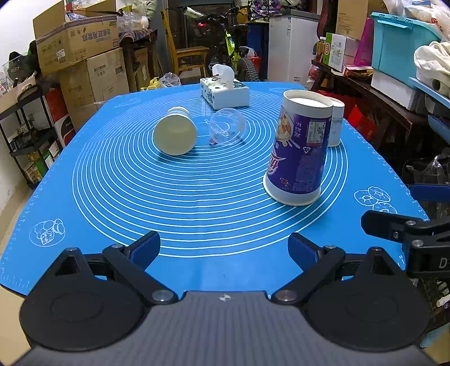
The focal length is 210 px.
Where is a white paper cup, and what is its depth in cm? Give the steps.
Location: (175, 131)
Edges: (160, 119), (193, 147)
Span in the image = sqrt((193 - 160)**2 + (147 - 119)**2) = 43 px
Actual span ~ 6.7 cm
Distance from the camera = focal length * actual span / span in the image = 210 * 6.7 / 43 = 32.7 cm
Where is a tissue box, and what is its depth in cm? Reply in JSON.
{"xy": [221, 97], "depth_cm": 44.2}
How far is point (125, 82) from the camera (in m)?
1.128
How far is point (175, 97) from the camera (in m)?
0.553
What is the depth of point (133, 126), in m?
0.424
